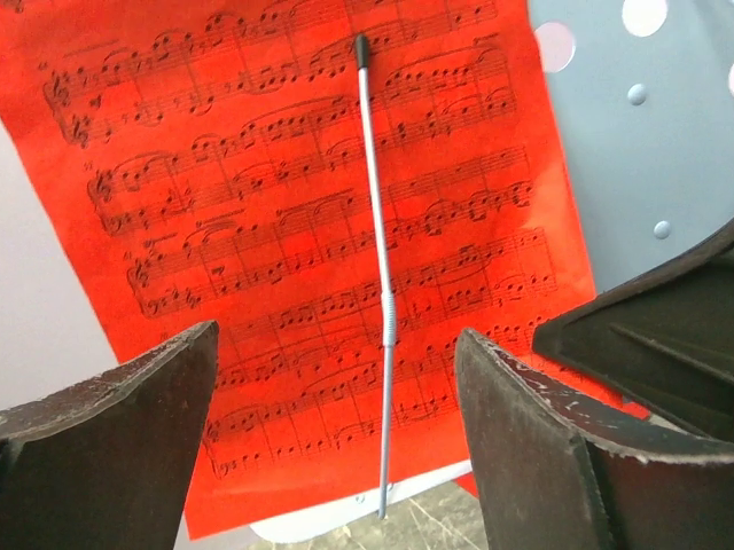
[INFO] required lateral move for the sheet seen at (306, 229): left
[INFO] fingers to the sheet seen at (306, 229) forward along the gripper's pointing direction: 6.6 cm
